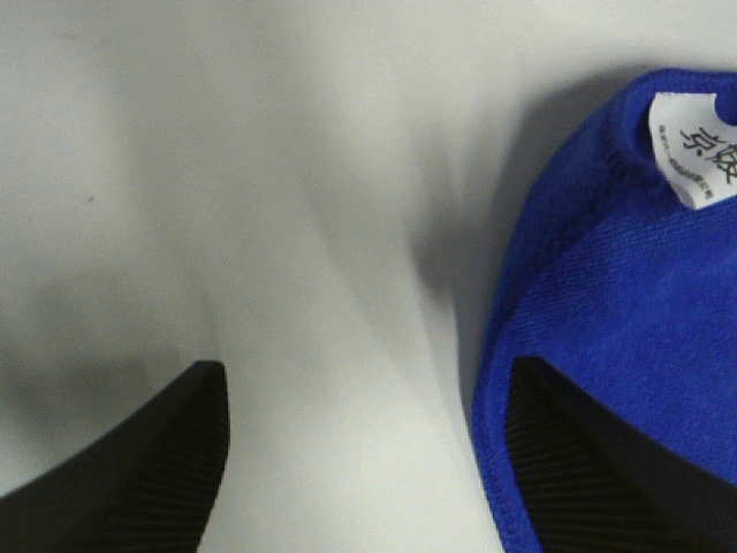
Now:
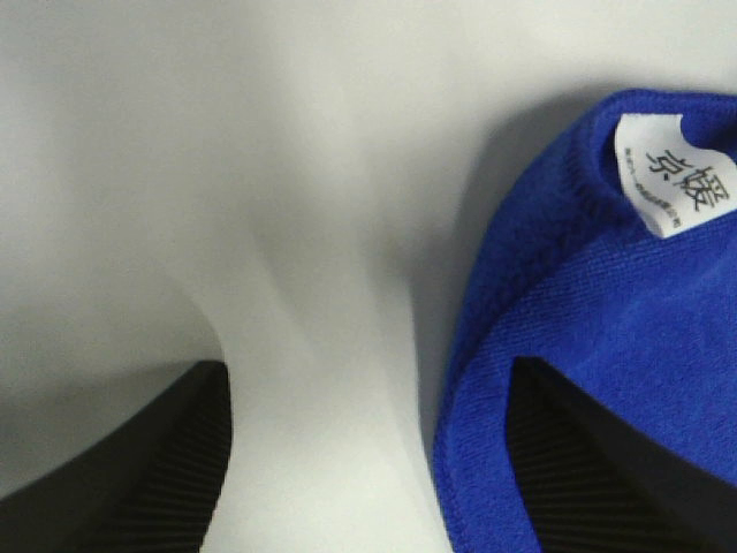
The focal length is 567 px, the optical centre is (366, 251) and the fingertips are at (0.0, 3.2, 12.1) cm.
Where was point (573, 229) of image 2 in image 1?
[604, 195]
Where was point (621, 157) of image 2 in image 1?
[655, 134]
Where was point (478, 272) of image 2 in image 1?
[516, 240]
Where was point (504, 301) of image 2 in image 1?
[541, 265]
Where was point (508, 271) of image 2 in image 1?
[544, 236]
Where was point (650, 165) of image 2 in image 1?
[683, 141]
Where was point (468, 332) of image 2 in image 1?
[505, 296]
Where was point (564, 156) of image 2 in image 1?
[598, 129]
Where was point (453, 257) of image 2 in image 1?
[490, 232]
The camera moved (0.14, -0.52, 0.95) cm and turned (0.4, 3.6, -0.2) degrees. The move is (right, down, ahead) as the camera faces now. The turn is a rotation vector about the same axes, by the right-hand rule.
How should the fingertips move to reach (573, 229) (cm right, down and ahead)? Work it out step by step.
Same point in image 1: (604, 195)
Lens distortion: small
Without the rotation = (604, 195) rotated by (-0.4, -3.6, 0.2) degrees = (563, 201)
Shift in y = 201 − 229 = -28 px
Pixels from centre = 201 − 251 = -50 px
Depth = (focal length × move down − pixels from centre × move ahead) ÷ shift = (567 × (-0.52) − (-50) × 0.95) ÷ (-28) = (-294.84 − (-47.5)) ÷ (-28) = -247.34 ÷ (-28) = 8.8 cm
Right of the camera = (x − centre x) × depth ÷ focal length = (573 − 366) × 8.8 ÷ 567 = 3.2 cm
Down from the camera = (y − centre y) × depth ÷ focal length = (229 − 251) × 8.8 ÷ 567 = -0.3 cm
From the fingertips = (right, down, depth) − fingertips = (3.2, -0.3, 8.8) − (0.0, 3.2, 12.1) = (3.2, -3.5, -3.3) cm
Between the fingers? no
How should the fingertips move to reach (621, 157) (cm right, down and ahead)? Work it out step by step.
Same point in image 1: (655, 134)
Lens distortion: small
Without the rotation = (655, 134) rotated by (-0.4, -3.6, 0.2) degrees = (611, 142)
Shift in y = 142 − 157 = -15 px
Pixels from centre = 142 − 251 = -109 px
Depth = (focal length × move down − pixels from centre × move ahead) ÷ shift = (567 × (-0.52) − (-109) × 0.95) ÷ (-15) = (-294.84 − (-103.55)) ÷ (-15) = -191.29 ÷ (-15) = 12.8 cm
Right of the camera = (x − centre x) × depth ÷ focal length = (621 − 366) × 12.8 ÷ 567 = 5.8 cm
Down from the camera = (y − centre y) × depth ÷ focal length = (157 − 251) × 12.8 ÷ 567 = -2.1 cm
From the fingertips = (right, down, depth) − fingertips = (5.8, -2.1, 12.8) − (0.0, 3.2, 12.1) = (5.8, -5.3, 0.7) cm
Between the fingers? no
